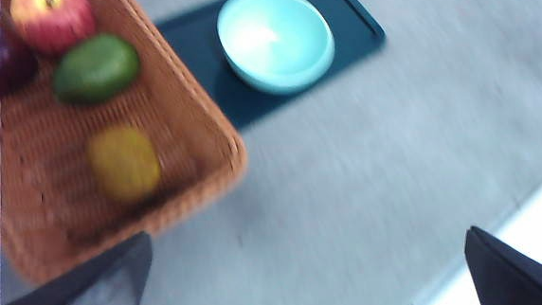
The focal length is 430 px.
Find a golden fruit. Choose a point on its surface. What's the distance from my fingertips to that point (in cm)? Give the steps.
Where the fingertips would meet: pixel (313, 241), depth ≈ 12.3 cm
Golden fruit: pixel (124, 163), depth ≈ 36.4 cm
Ahead = object depth - fingertip depth = 36.4 - 12.3 = 24.1 cm
Right of the fingertips ≈ -15.8 cm
Down from the fingertips ≈ -0.8 cm
Distance = √(ahead² + right² + down²) = √(24.1² + (-15.8)² + (-0.8)²) = 28.8 cm
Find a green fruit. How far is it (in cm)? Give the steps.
Location: (95, 67)
Edges: (56, 95), (134, 47)
Span in the image = √((134 - 56)² + (95 - 47)²) = 92 px
Actual span ≈ 8.2 cm
Depth = focal length × actual span / span in the image = 430 × 8.2 / 92 = 38.3 cm
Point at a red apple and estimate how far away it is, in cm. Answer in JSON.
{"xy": [50, 12], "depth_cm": 38.4}
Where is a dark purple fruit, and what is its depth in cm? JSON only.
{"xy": [14, 62], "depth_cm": 38.7}
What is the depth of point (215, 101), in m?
0.470
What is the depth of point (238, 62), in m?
0.437
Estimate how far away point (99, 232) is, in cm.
37.9
